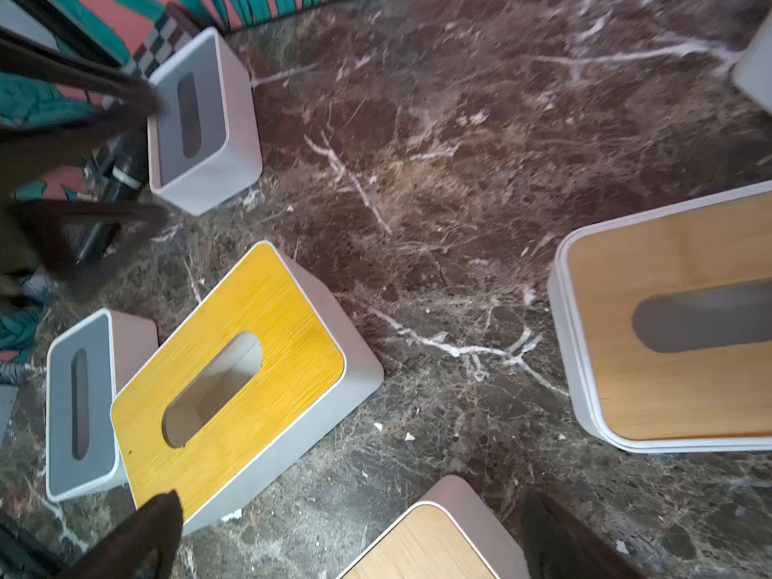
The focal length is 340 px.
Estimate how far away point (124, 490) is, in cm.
41.3
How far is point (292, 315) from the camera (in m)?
0.24
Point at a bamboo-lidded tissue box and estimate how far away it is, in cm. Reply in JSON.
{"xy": [696, 291], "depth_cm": 18.7}
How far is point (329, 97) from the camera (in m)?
0.40
